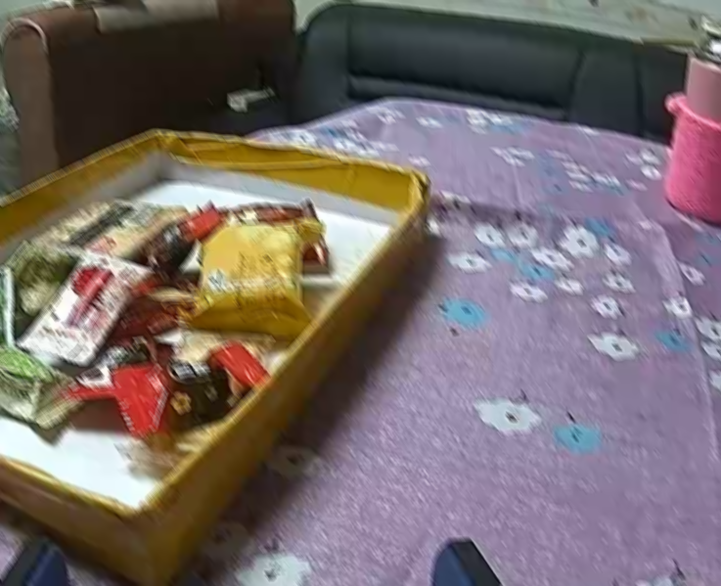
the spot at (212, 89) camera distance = 161.6 cm
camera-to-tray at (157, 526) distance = 15.0 cm
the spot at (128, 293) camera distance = 27.2 cm
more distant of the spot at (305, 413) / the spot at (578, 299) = The spot at (578, 299)
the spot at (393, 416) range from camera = 24.6 cm
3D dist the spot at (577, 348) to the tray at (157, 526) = 23.0 cm
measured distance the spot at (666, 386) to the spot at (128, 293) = 27.0 cm
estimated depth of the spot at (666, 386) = 27.6 cm
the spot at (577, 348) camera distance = 30.1 cm
